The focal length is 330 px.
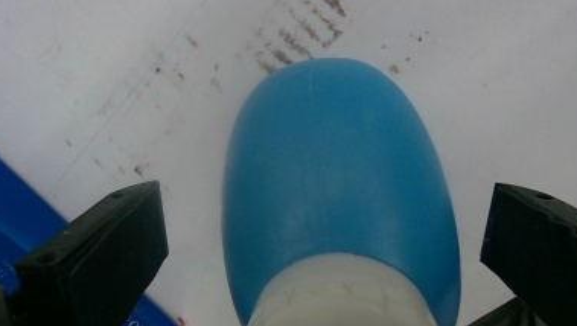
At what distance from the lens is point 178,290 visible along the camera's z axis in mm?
271

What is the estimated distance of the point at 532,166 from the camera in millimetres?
215

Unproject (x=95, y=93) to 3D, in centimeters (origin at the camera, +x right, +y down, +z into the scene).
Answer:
(-13.9, -5.0, 23.8)

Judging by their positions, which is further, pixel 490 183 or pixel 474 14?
pixel 490 183

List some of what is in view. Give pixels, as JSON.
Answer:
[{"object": "bottle", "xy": [340, 175]}]

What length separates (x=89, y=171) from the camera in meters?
0.254

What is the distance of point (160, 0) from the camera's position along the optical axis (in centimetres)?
21.8

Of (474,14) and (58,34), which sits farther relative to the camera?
(58,34)

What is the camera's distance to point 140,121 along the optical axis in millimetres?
239

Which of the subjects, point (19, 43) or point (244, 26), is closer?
point (244, 26)

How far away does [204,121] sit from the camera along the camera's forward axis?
23.4 cm

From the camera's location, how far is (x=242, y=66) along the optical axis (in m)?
0.221

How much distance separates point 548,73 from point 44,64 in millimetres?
337

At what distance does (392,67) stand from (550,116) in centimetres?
10.4

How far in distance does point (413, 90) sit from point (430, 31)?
0.119 feet

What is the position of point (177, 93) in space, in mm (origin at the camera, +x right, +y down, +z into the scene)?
(-77, -48, 231)

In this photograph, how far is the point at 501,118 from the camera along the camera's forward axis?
0.690 feet

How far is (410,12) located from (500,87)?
73mm
